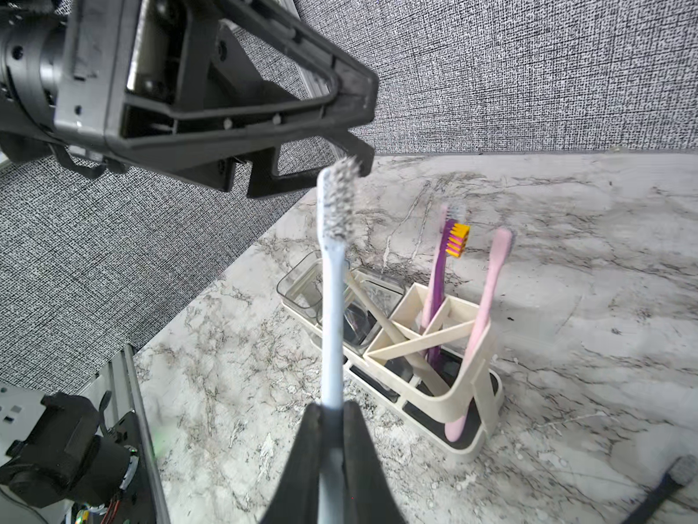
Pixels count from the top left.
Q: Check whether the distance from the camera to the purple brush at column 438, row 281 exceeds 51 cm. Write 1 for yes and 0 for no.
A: 0
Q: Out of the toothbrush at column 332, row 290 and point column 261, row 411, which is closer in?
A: Looks like the toothbrush at column 332, row 290.
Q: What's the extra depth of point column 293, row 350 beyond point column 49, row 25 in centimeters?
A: Depth difference is 33.6 cm.
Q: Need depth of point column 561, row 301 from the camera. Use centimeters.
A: Its depth is about 34.1 cm.
